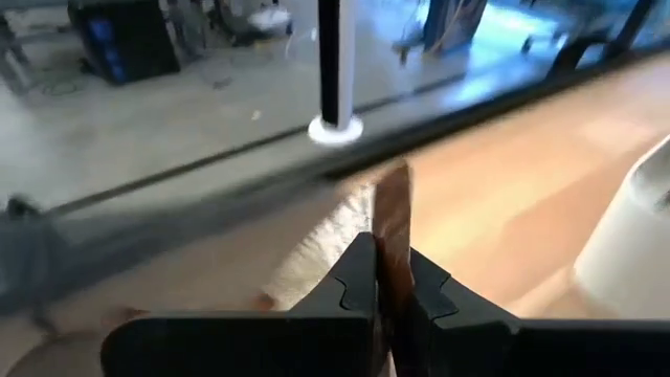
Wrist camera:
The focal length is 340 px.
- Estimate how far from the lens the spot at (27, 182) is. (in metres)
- It's roughly 1.59 m from the lens.
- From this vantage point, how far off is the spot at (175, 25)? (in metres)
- Its depth is about 2.56 m.
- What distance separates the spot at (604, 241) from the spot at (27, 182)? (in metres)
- I'd say 2.14 m.
